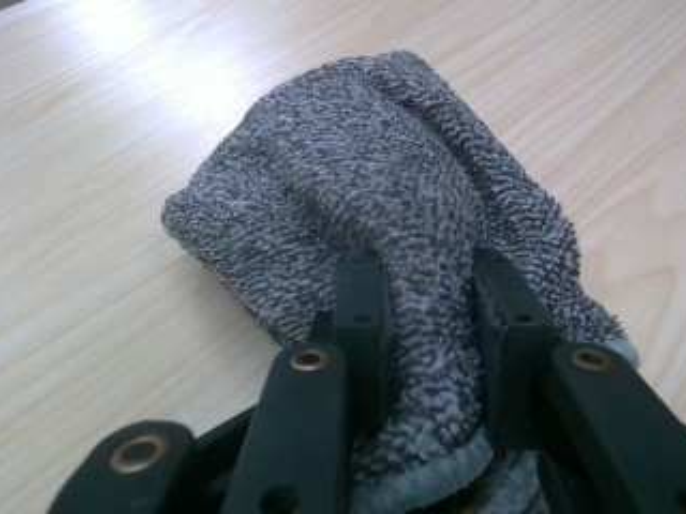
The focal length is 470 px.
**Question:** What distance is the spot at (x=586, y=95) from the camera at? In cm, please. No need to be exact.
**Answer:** It's roughly 20 cm from the lens.

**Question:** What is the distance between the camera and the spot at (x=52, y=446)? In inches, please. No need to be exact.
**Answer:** Roughly 5 in.

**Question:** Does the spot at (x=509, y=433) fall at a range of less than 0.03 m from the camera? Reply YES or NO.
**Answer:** NO

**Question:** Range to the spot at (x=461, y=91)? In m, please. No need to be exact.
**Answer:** Roughly 0.21 m.

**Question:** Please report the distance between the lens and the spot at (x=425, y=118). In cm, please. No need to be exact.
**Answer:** 11 cm, roughly.

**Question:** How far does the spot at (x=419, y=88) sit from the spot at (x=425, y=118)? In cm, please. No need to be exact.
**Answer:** That's roughly 1 cm.

